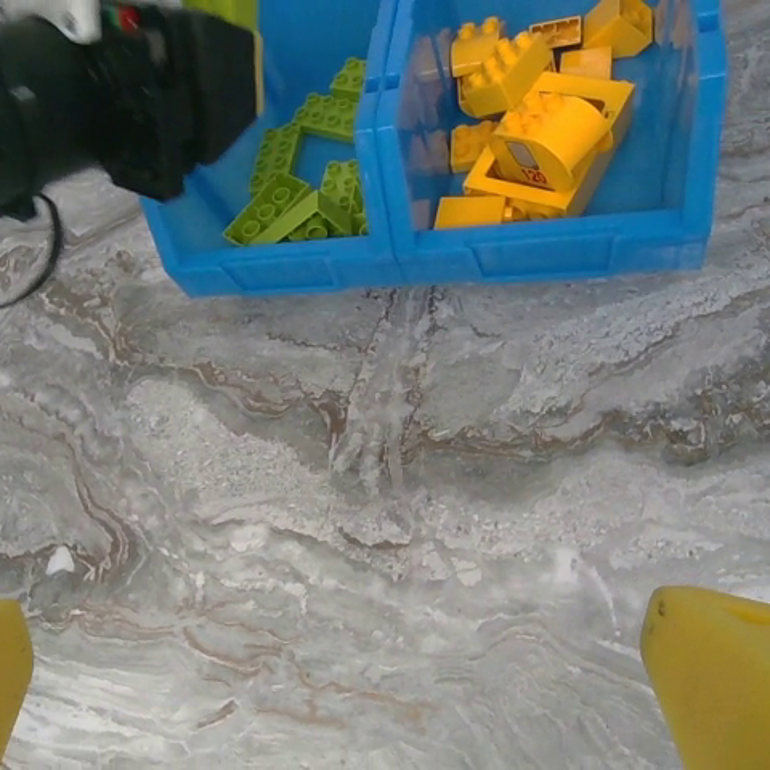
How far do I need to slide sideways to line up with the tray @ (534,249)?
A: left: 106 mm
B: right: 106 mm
B: right: 106 mm

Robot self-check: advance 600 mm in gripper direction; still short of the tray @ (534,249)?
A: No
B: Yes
A: No

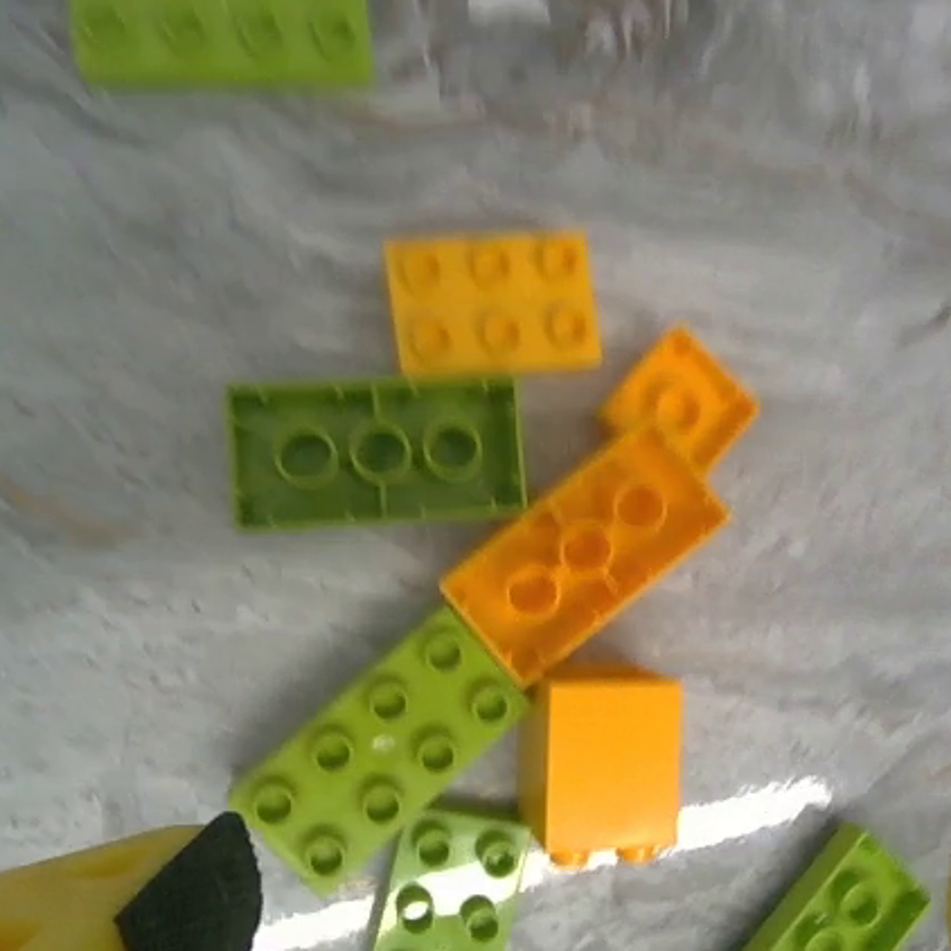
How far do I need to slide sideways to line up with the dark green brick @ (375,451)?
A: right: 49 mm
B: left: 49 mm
B: left: 49 mm

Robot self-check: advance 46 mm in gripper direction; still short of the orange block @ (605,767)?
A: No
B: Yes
B: Yes

